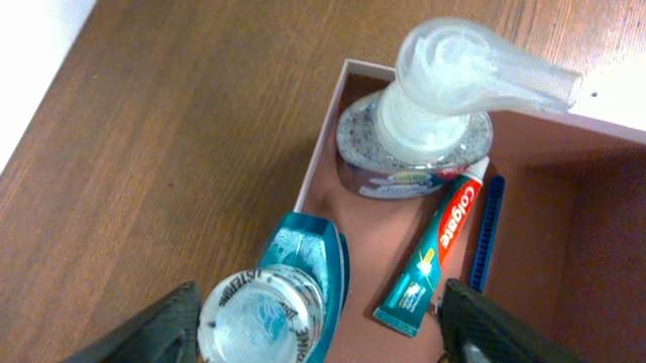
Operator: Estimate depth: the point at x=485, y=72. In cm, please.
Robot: Somewhere near 10.5 centimetres.
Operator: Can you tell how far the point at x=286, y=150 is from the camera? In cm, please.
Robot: Roughly 28.6 centimetres.
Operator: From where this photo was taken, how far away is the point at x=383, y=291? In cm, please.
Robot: The depth is 25.2 centimetres.
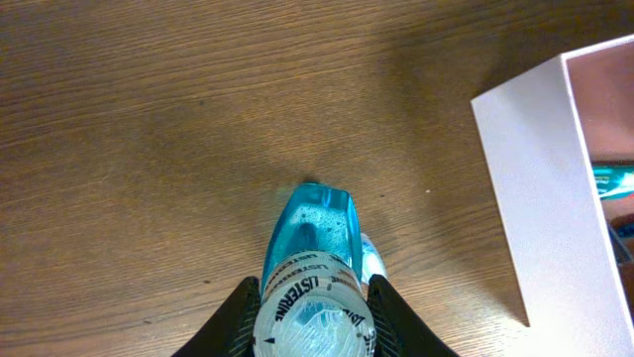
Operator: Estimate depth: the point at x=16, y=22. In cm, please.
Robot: Somewhere near 25.9 centimetres.
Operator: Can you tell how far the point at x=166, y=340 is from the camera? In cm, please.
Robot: Roughly 25.4 centimetres.
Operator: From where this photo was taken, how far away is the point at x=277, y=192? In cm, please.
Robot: The depth is 25.6 centimetres.
